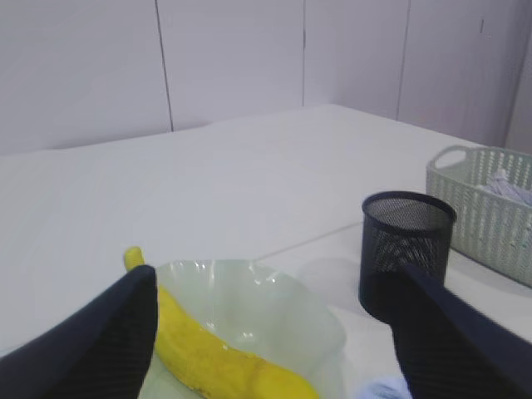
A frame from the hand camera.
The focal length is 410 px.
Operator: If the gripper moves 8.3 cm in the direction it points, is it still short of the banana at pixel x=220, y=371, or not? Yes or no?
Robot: Yes.
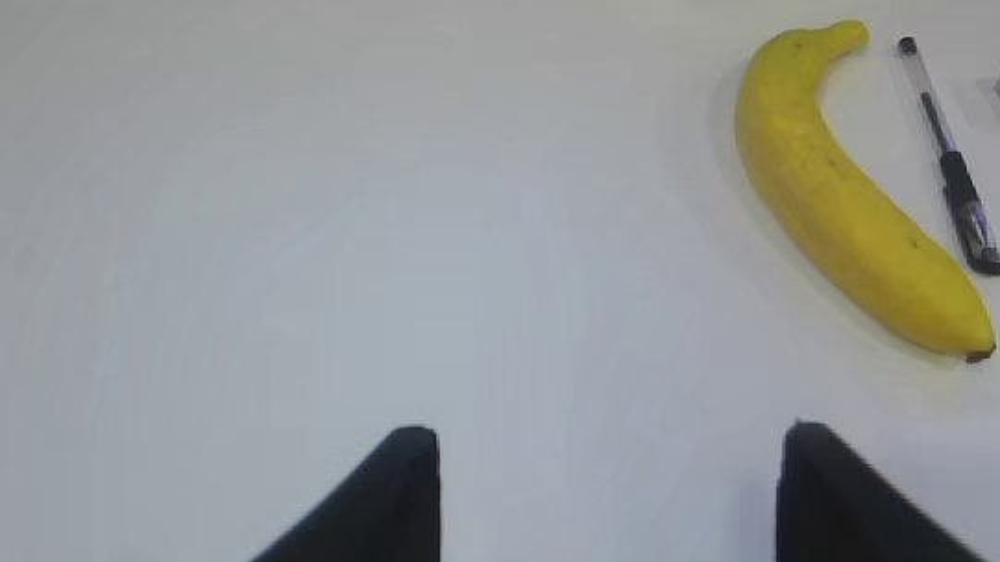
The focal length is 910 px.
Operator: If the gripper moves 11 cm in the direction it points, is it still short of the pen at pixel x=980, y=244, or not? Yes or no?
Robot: Yes.
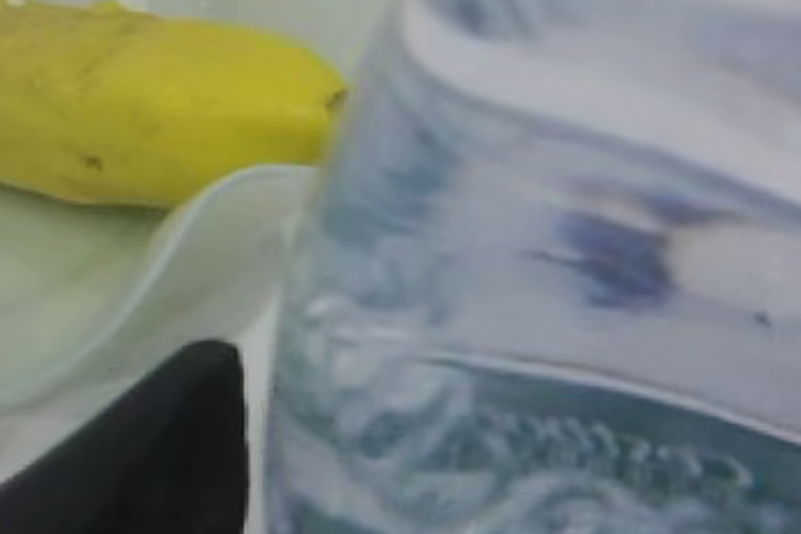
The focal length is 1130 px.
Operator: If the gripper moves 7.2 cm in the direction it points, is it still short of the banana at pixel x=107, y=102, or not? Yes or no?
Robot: Yes.
